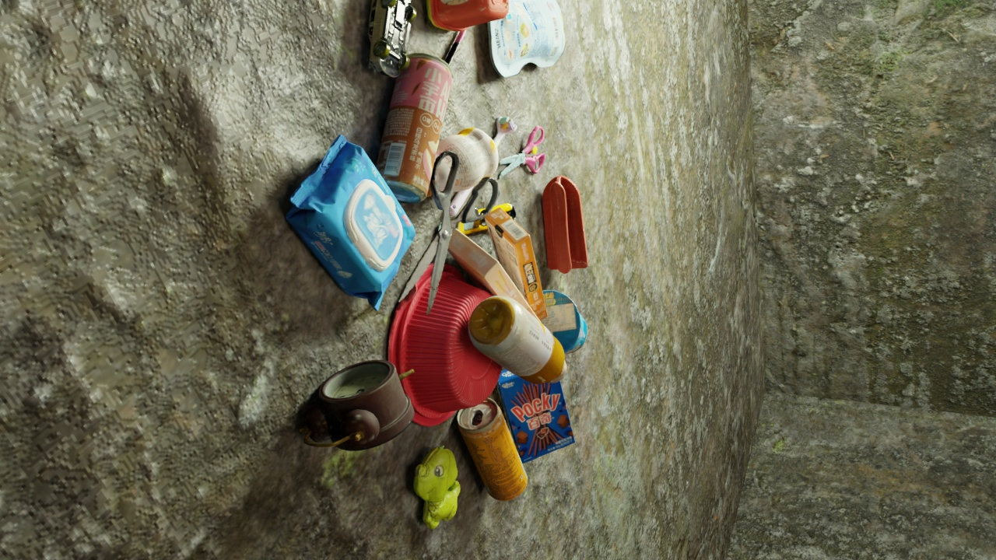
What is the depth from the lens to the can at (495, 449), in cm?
92.7
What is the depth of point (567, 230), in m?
1.054
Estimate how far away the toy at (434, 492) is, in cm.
84.0
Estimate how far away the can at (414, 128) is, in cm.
73.7
